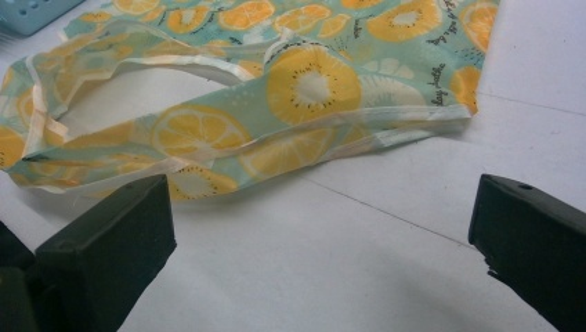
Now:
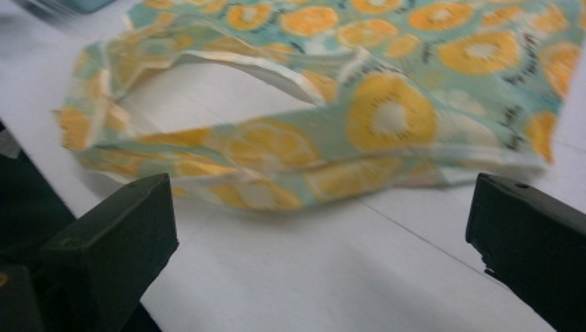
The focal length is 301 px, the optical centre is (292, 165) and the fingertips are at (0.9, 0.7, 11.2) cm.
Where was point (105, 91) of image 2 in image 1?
[39, 107]
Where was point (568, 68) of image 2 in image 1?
[487, 25]
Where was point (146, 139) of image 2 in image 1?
[72, 142]
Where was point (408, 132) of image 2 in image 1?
[332, 99]
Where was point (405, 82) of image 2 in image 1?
[326, 52]
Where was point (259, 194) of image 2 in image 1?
[194, 182]
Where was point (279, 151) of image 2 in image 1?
[209, 136]
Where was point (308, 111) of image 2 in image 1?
[228, 91]
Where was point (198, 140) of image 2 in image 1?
[126, 136]
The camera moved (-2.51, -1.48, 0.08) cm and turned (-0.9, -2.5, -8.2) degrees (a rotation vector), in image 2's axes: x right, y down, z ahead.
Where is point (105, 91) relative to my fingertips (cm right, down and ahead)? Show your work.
In image 1: (39, 107)
Lens distortion: small
With the camera's turn undone = (39, 107) rotated by (0.9, 2.5, 8.2) degrees = (70, 71)
Shift in x = 70 − 105 = -35 px
Pixels from centre = 70 − 292 = -222 px
Depth = (focal length × move right − pixels from centre × move ahead) / shift = (301 × (-2.51) − (-222) × 0.08) / (-35) = (-755.51 − (-17.76)) / (-35) = -737.75 / (-35) = 21.1 cm
Right of the camera = (x − centre x) × depth / focal length = (105 − 292) × 21.1 / 301 = -13.1 cm
Down from the camera = (y − centre y) × depth / focal length = (91 − 165) × 21.1 / 301 = -5.2 cm
Offset = (right, down, depth) − fingertips = (-13.1, -5.2, 21.1) − (0.9, 0.7, 11.2) = (-14.0, -5.9, 9.9) cm
Is that point where the fingertips would close? no
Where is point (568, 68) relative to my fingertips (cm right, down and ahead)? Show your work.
In image 1: (487, 25)
Lens distortion: small
With the camera's turn undone = (487, 25) rotated by (0.9, 2.5, 8.2) degrees = (527, 46)
Shift in x = 527 − 568 = -41 px
Pixels from centre = 527 − 292 = 235 px
Depth = (focal length × move right − pixels from centre × move ahead) / shift = (301 × (-2.51) − 235 × 0.08) / (-41) = (-755.51 − 18.8) / (-41) = -774.31 / (-41) = 18.9 cm
Right of the camera ≈ 17.5 cm
Down from the camera ≈ -6.1 cm
Offset = (right, down, depth) − fingertips = (17.5, -6.1, 18.9) − (0.9, 0.7, 11.2) = (16.6, -6.8, 7.7) cm
Is that point where the fingertips would close? no
